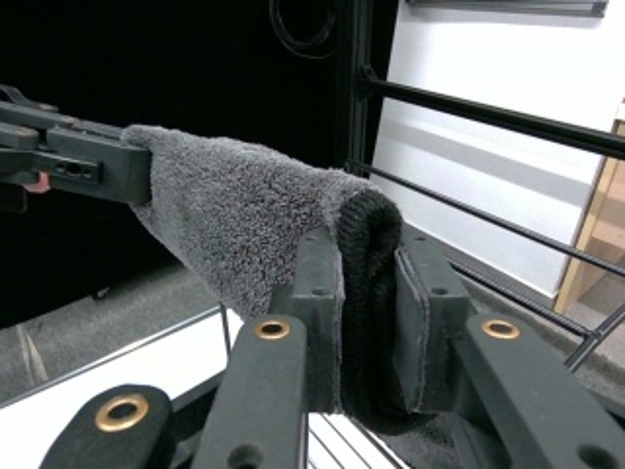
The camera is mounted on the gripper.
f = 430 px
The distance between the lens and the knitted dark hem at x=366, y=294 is 9.2 centimeters.
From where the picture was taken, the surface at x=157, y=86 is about 117.9 centimeters away.
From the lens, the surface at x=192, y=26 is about 115.5 centimeters away.
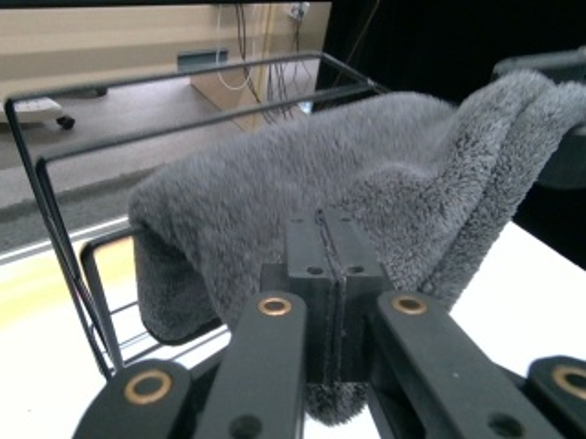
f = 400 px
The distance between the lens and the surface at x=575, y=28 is 111.4 centimeters.
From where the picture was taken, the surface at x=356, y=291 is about 8.0 centimeters away.
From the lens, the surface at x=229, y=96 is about 183.9 centimeters away.
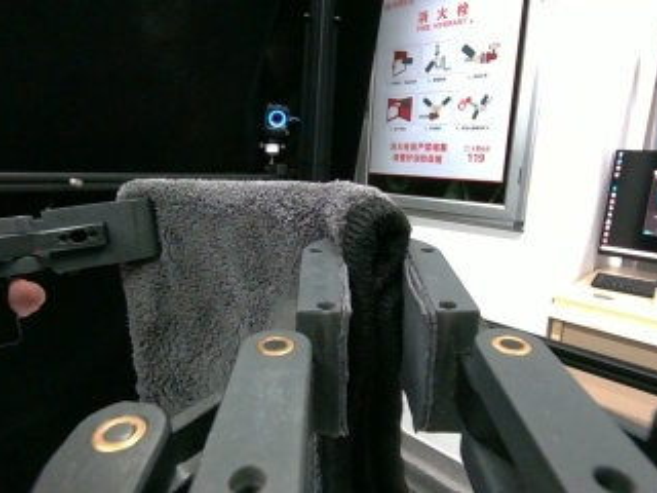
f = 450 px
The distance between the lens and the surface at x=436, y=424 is 8.2 centimeters.
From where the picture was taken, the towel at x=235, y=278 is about 15.9 centimeters away.
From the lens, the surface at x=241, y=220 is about 15.3 centimeters away.
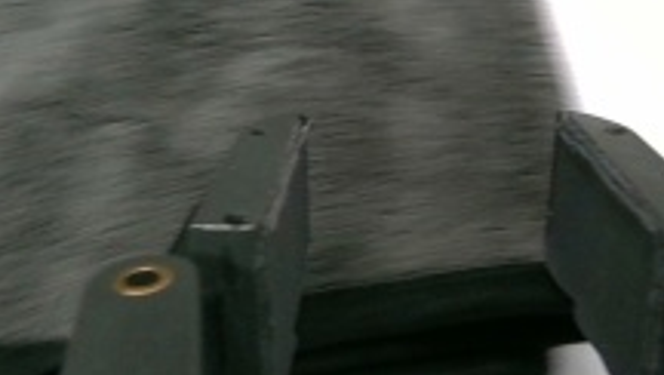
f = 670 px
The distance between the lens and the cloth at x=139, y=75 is 15.1 centimeters.
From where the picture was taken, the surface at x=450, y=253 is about 10.5 centimeters away.
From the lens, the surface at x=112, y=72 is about 15.3 centimeters away.
